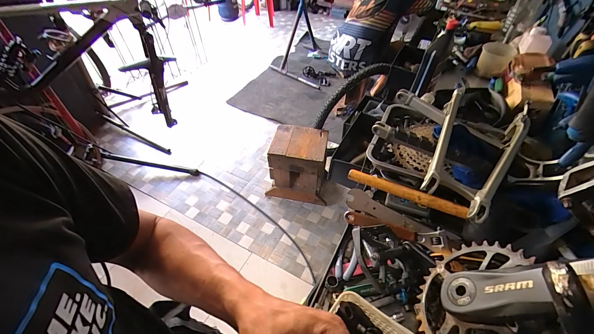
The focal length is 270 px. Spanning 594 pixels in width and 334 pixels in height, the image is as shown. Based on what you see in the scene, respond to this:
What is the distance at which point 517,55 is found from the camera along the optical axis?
927 millimetres

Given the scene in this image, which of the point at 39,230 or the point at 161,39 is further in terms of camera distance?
the point at 161,39

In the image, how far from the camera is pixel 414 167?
63.4 cm

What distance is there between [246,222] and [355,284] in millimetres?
1146

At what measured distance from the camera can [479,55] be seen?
3.464 feet

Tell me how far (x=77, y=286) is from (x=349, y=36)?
1825 mm

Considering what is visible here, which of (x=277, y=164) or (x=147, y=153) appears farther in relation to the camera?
(x=147, y=153)

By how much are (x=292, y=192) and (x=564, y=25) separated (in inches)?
52.77

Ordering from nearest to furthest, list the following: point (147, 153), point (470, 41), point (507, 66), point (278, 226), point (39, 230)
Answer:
point (39, 230)
point (507, 66)
point (470, 41)
point (278, 226)
point (147, 153)

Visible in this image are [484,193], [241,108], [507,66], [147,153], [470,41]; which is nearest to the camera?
[484,193]

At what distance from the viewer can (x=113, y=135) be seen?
201.7cm

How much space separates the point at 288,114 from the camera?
2.248 m

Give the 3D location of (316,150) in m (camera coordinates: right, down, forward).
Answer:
(0.102, -0.086, 1.404)

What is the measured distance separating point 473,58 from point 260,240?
1.337m

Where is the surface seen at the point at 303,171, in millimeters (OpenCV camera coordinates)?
(36, 24, 1456)

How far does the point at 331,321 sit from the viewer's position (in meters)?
0.222

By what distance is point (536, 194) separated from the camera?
0.535m

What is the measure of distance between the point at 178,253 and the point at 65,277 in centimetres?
14.0

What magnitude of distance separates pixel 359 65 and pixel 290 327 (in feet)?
5.951

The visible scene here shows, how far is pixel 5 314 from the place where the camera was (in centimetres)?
15.7

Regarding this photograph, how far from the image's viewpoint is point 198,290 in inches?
11.69

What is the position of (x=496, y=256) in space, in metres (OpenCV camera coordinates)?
(0.215, 0.096, 0.288)
